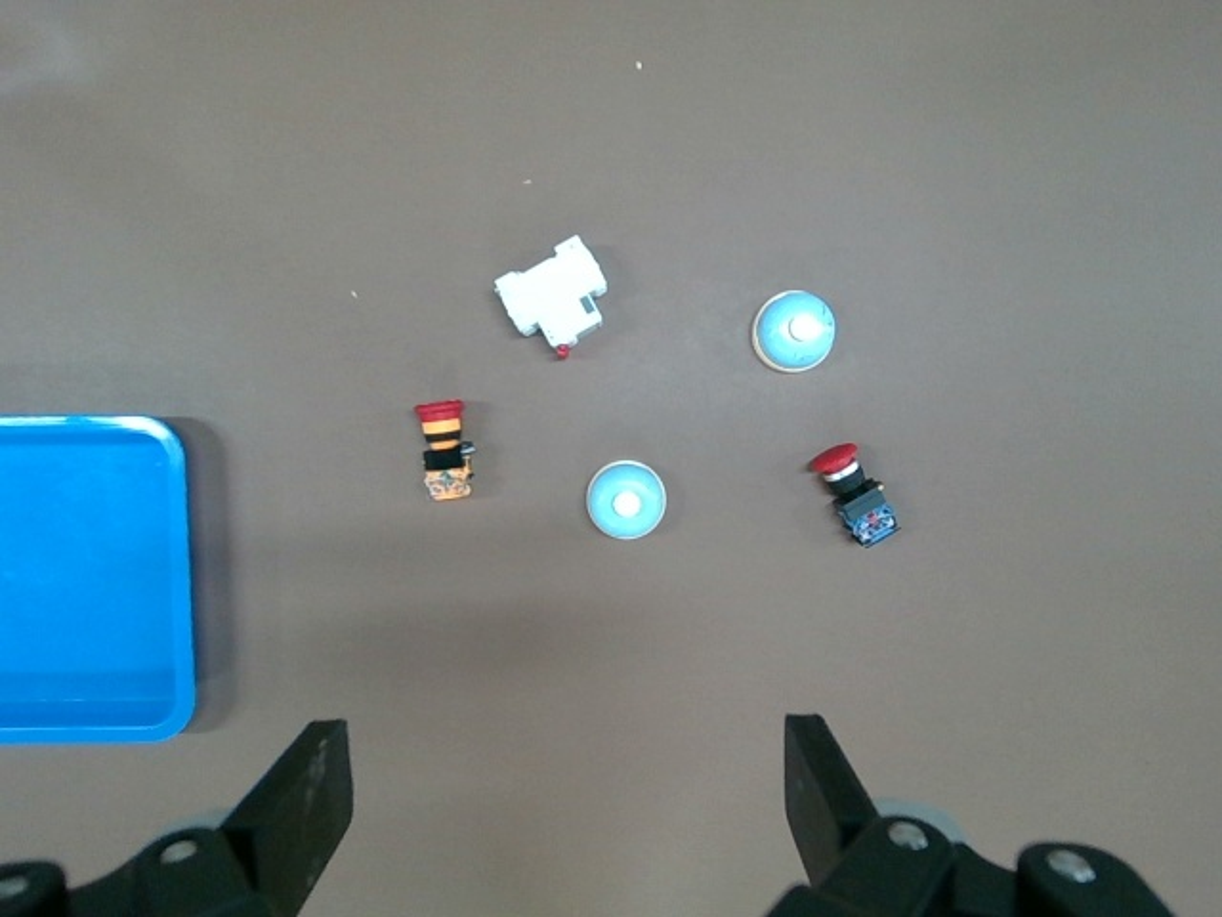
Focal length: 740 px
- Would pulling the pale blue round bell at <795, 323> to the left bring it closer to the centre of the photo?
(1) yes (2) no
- (1)
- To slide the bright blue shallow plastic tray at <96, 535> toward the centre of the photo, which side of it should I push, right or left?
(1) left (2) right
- (1)
